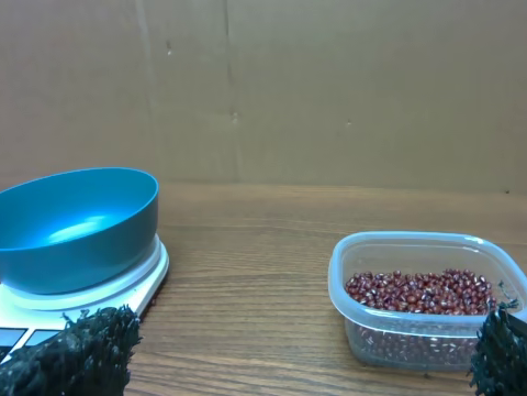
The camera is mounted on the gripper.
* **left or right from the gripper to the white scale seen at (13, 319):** left
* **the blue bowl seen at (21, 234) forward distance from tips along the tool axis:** 9.6 in
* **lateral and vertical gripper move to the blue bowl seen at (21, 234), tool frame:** left 11.9 in and down 4.6 in
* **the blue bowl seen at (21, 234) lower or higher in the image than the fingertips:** higher
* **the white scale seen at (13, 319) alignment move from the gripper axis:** left 10.4 in and down 6.2 in
